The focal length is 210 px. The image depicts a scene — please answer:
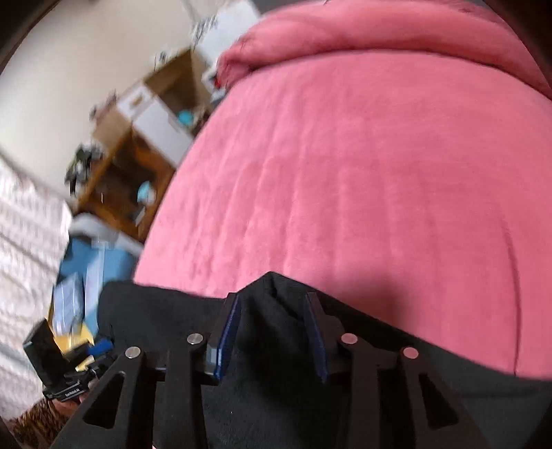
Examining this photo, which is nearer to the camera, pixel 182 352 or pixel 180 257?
pixel 182 352

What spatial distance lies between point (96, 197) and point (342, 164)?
3.689 feet

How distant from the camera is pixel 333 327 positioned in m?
0.086

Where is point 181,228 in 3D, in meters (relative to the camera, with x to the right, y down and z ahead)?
(-0.147, -0.021, 0.319)

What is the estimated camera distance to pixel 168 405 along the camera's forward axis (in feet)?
0.139

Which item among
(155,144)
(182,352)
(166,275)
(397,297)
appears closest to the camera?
(182,352)

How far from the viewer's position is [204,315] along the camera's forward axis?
7.97 inches

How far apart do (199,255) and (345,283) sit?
7.31 inches

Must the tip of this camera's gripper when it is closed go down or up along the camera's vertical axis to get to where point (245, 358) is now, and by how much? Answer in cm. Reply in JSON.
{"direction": "down", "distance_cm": 5.8}

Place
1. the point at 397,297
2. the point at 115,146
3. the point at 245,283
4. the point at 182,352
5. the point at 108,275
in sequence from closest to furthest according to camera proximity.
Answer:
the point at 182,352
the point at 397,297
the point at 245,283
the point at 108,275
the point at 115,146

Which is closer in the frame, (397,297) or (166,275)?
(397,297)

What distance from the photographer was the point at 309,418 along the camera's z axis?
0.377 ft

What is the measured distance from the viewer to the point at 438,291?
0.132m

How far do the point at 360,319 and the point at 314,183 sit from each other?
0.155m

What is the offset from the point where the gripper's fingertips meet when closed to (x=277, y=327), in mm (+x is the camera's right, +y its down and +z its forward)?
(2, 31, 29)

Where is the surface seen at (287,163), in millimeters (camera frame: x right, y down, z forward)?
(18, -101, 266)

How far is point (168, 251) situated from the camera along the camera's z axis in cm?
31.2

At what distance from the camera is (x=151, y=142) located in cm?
101.8

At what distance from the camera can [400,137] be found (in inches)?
8.12

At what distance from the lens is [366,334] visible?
127 millimetres

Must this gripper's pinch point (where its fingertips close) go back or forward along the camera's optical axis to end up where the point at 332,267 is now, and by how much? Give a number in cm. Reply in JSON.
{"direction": "forward", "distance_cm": 5.3}

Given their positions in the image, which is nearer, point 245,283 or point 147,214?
point 245,283

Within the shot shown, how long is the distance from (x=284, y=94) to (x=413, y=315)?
1.435ft

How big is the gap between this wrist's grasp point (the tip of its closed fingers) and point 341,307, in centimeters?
5.1

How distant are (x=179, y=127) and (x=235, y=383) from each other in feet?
4.944

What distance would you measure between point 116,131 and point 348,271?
4.725 ft

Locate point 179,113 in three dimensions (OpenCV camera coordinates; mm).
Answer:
(-776, -1054, 1408)
